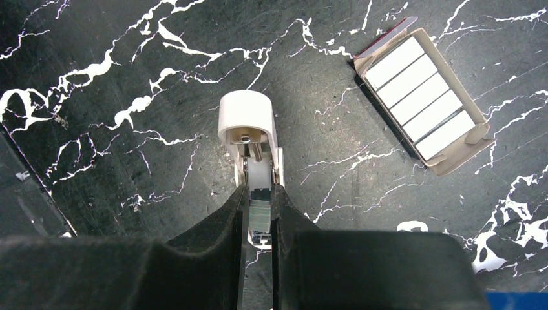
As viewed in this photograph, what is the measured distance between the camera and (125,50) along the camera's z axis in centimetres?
17.4

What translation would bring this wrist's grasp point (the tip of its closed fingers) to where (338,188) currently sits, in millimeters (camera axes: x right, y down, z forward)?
(49, 2, 31)

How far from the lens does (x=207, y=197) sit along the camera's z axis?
0.609 feet

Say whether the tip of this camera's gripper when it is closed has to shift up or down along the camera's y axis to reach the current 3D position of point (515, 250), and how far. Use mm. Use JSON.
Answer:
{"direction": "down", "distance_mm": 43}

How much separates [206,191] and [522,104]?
20.3 cm

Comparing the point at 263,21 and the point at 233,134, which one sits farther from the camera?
the point at 263,21

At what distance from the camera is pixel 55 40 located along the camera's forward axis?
175mm

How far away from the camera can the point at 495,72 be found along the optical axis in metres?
0.165

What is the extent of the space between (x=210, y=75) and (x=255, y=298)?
0.153 meters

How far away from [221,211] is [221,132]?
0.100ft

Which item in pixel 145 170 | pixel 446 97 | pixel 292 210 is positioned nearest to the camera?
pixel 292 210

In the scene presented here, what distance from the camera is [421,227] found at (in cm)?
18.2

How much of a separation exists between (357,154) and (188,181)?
0.111m

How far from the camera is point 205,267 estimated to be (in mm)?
51

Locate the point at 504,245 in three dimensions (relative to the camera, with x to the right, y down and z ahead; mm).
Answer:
(150, 57, 181)

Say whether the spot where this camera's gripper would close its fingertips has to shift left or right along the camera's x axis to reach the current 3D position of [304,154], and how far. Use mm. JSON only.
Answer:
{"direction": "right", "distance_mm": 27}

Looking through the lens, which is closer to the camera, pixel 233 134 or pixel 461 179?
pixel 233 134

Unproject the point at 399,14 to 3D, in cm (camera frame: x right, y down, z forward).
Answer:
(7.3, -8.4, 16.3)

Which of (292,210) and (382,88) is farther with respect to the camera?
(382,88)

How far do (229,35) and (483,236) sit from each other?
20.7 cm

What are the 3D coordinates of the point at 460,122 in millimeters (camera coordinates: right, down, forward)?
(110, -21, 164)

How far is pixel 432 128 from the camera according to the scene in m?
0.166

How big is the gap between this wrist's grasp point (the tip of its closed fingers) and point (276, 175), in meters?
0.014

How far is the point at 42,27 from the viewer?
0.174 meters

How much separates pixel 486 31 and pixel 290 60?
11.6cm

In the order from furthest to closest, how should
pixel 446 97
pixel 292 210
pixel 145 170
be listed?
pixel 145 170
pixel 446 97
pixel 292 210

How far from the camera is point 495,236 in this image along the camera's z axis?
0.592ft
